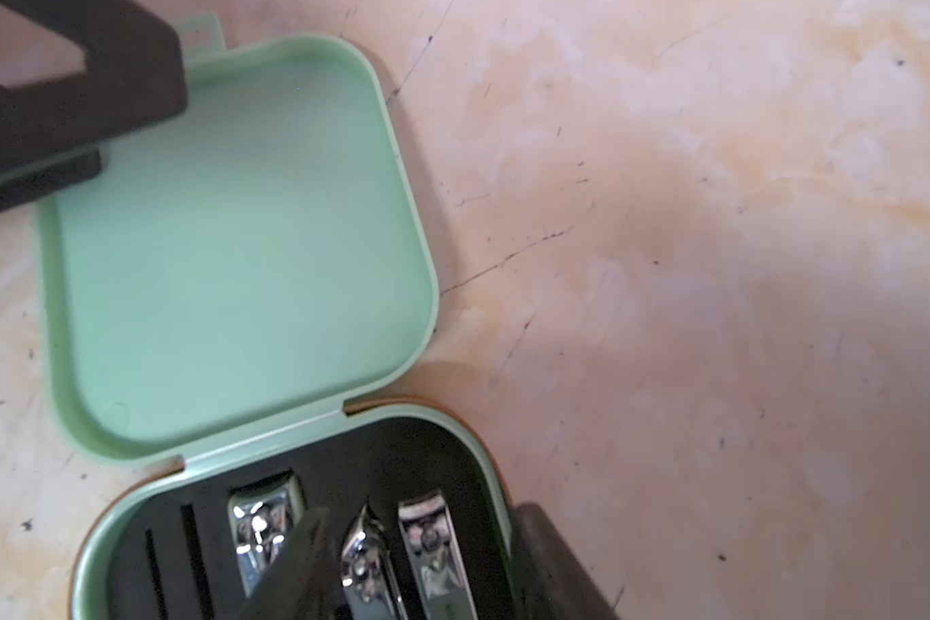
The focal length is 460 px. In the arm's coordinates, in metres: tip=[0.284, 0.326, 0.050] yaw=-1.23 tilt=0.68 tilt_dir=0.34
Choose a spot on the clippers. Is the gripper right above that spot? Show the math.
Clippers: at (427, 564)
Spot straight below the gripper: (414, 517)
Gap right in the image ≈ 0.004 m
Gap up in the image ≈ -0.011 m
Image right, in the arm's axes = (cos(yaw), sin(yaw)) = (cos(-1.23), sin(-1.23)) = (0.334, -0.942)
Image up, in the arm's axes = (-sin(yaw), cos(yaw)) = (0.942, 0.334)
Move = gap right × image right + gap up × image up = 0.004 × (0.334, -0.942) + (-0.011) × (0.942, 0.334) = (-0.009, -0.007) m
Target = tip + move = (0.284, 0.326) + (-0.009, -0.007) = (0.275, 0.319) m
Length of the move = √((-0.009)² + (-0.007)²) = 0.011 m
Lined up (within 0.02 m)? 0.011 < 0.02, so yes
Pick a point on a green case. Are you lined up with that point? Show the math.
Green case: at (240, 241)
Spot straight below the gripper: (414, 517)
Gap right in the image ≈ -0.055 m
Gap up in the image ≈ 0.073 m
Image right, in the arm's axes = (cos(yaw), sin(yaw)) = (cos(-1.23), sin(-1.23)) = (0.334, -0.942)
Image up, in the arm's axes = (-sin(yaw), cos(yaw)) = (0.942, 0.334)
Move = gap right × image right + gap up × image up = -0.055 × (0.334, -0.942) + 0.073 × (0.942, 0.334) = (0.050, 0.076) m
Target = tip + move = (0.284, 0.326) + (0.050, 0.076) = (0.334, 0.402) m
Length of the move = √(0.050² + 0.076²) = 0.091 m
Lined up (within 0.02 m)? 0.091 ≥ 0.02, so no
